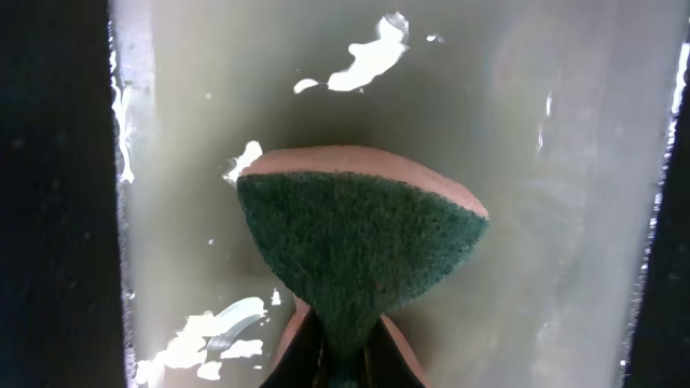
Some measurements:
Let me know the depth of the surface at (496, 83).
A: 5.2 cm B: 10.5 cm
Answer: B
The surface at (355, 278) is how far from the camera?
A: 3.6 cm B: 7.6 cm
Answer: B
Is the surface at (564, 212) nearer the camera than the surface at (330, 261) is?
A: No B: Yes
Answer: A
